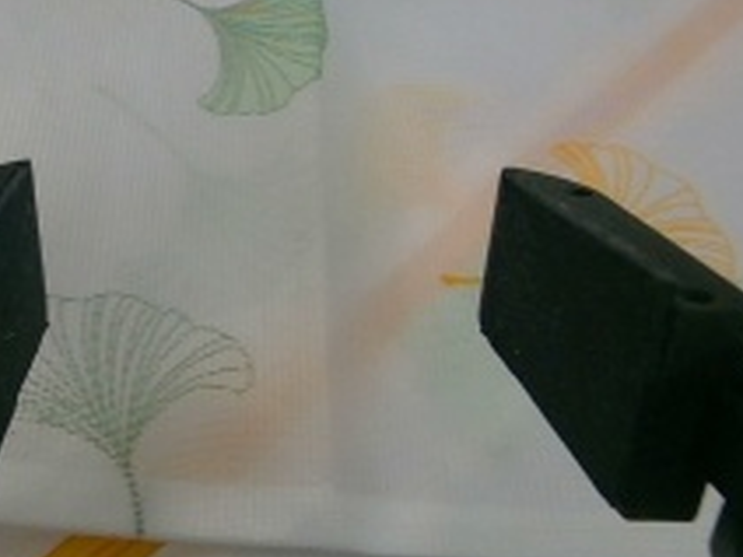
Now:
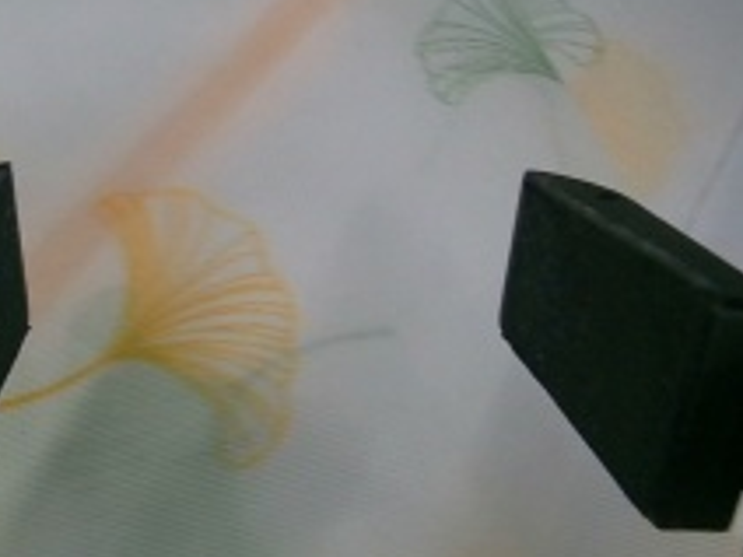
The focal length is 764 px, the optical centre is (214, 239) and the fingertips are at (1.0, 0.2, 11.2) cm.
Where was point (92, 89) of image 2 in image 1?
[534, 63]
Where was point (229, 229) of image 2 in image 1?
[668, 183]
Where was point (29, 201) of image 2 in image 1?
[496, 136]
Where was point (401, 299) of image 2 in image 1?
out of view
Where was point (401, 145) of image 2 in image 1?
out of view
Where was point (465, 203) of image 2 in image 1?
out of view
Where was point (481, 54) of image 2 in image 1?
out of view
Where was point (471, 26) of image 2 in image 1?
out of view
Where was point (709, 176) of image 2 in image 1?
out of view
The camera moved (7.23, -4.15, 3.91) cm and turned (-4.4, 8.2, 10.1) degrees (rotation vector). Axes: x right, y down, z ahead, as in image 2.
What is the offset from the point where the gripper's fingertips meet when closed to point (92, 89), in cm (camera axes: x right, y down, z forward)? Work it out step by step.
Same point in image 1: (534, 63)
Lens distortion: small
Corrected for the turn = (534, 63) rotated by (4.4, -8.2, -10.1) degrees = (379, -34)
Parallax in x = 379 - 92 = 287 px
Pixels from centre = 379 - 214 = 165 px
Depth = (focal length * move right - pixels from centre * move ahead) / parallax = (764 * 7.23 - 165 * 3.91) / 287 = (5523.72 - 645.15) / 287 = 4878.57 / 287 = 17.0 cm
Right of the camera = (x - centre x) * depth / focal length = (92 - 214) * 17.0 / 764 = -2.7 cm
Down from the camera = (y - centre y) * depth / focal length = (89 - 239) * 17.0 / 764 = -3.3 cm
Offset = (right, down, depth) - fingertips = (-2.7, -3.3, 17.0) - (1.0, 0.2, 11.2) = (-3.7, -3.5, 5.8) cm
Would the fingertips close on that exact spot? no
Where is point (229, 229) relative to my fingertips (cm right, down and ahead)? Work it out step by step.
Same point in image 1: (668, 183)
Lens distortion: small
Corrected for the turn = (668, 183) rotated by (4.4, -8.2, -10.1) degrees = (515, 64)
Parallax in x = 515 - 229 = 286 px
Pixels from centre = 515 - 214 = 301 px
Depth = (focal length * move right - pixels from centre * move ahead) / parallax = (764 * 7.23 - 301 * 3.91) / 286 = (5523.72 - 1176.91) / 286 = 4346.81 / 286 = 15.2 cm
Right of the camera = (x - centre x) * depth / focal length = (229 - 214) * 15.2 / 764 = 0.3 cm
Down from the camera = (y - centre y) * depth / focal length = (229 - 239) * 15.2 / 764 = -0.2 cm
Offset = (right, down, depth) - fingertips = (0.3, -0.2, 15.2) - (1.0, 0.2, 11.2) = (-0.7, -0.4, 4.0) cm
Would the fingertips close on that exact spot? no
